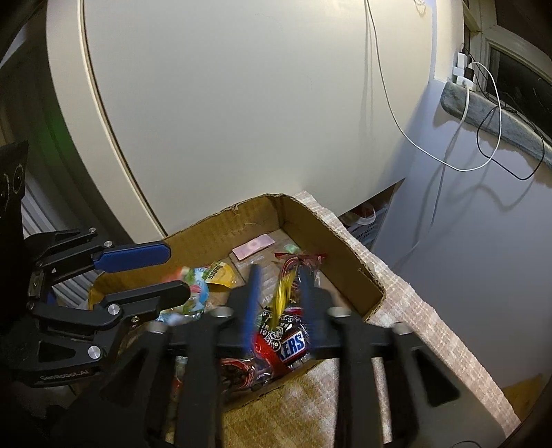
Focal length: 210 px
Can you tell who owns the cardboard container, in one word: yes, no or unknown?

Unknown

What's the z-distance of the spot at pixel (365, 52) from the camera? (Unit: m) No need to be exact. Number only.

0.24

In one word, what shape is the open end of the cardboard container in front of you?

Rectangular

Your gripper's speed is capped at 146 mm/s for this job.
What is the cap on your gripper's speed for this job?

My gripper's speed is capped at 146 mm/s.

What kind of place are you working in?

I'm working indoors, beside a pale wall with cables hanging on it.

